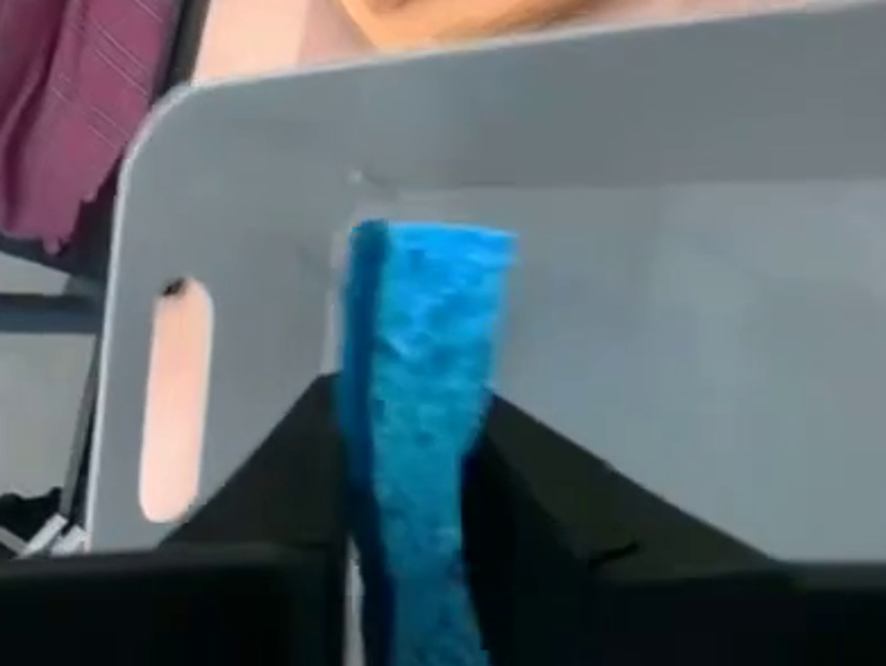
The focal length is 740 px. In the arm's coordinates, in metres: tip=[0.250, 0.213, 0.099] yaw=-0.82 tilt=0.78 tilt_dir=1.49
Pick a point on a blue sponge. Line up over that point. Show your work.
Blue sponge: at (423, 439)
Where the gripper would land: (581, 412)
Offset right in the image ≈ 0.015 m (as if seen from straight overhead; perspective puts the point's pixel left of the landing spot)
Offset up in the image ≈ -0.004 m
Image right, in the arm's axes = (cos(yaw), sin(yaw)) = (cos(-0.82), sin(-0.82)) = (0.682, -0.731)
Image up, in the arm's axes = (-sin(yaw), cos(yaw)) = (0.731, 0.682)
Move = offset right × image right + offset up × image up = 0.015 × (0.682, -0.731) + (-0.004) × (0.731, 0.682) = (0.007, -0.014) m
New position = tip + move = (0.250, 0.213) + (0.007, -0.014) = (0.257, 0.199) m
Distance to move = √(0.007² + (-0.014)²) = 0.016 m
Lined up already (within 0.02 m)? 0.016 < 0.02, so yes
